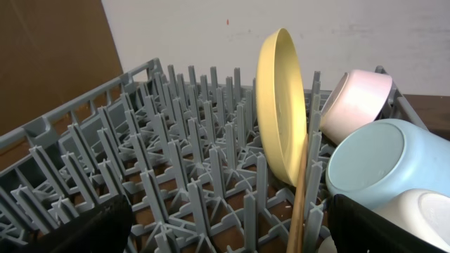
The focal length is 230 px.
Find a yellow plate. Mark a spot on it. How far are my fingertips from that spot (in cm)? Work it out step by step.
Where the fingertips would meet: at (224, 207), depth ≈ 9.5 cm
Yellow plate: at (282, 88), depth ≈ 32.5 cm
Forward = object depth − fingertip depth = 32.5 − 9.5 = 23.0 cm
Right of the fingertips ≈ 8.0 cm
Down from the fingertips ≈ -8.8 cm
Straight-line distance = √(forward² + right² + down²) = √(23.0² + 8.0² + (-8.8)²) = 25.9 cm
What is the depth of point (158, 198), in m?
0.254
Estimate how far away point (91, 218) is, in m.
0.070
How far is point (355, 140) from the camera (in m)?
0.249
